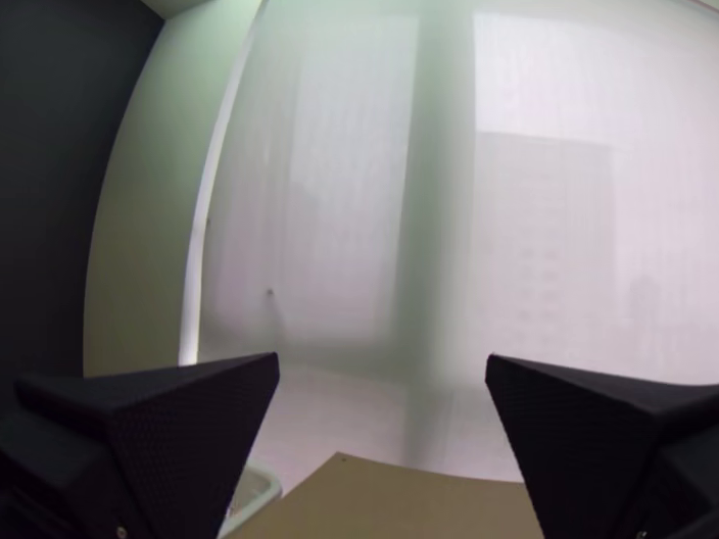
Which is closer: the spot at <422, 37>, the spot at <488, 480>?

the spot at <488, 480>

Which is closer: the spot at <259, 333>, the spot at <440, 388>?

the spot at <440, 388>

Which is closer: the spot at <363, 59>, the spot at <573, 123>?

the spot at <573, 123>

